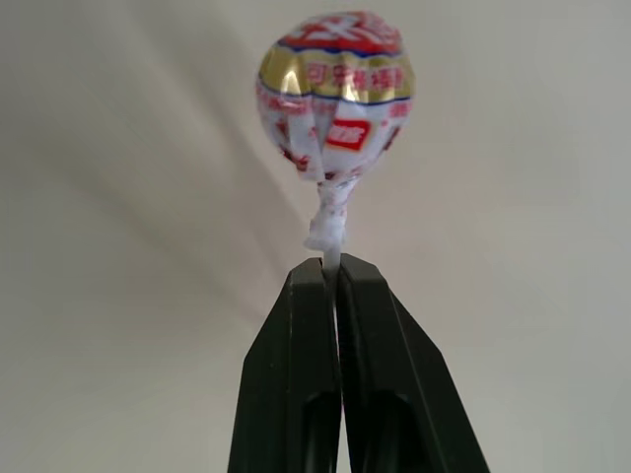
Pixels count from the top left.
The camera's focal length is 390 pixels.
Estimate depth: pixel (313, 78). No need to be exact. ~73 millimeters
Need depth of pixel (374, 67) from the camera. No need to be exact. ~74 millimeters
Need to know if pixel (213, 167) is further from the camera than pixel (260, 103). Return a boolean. True
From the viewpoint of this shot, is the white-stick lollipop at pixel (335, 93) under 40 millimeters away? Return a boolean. False
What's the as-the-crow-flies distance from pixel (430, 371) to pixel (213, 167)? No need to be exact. ~87 millimeters
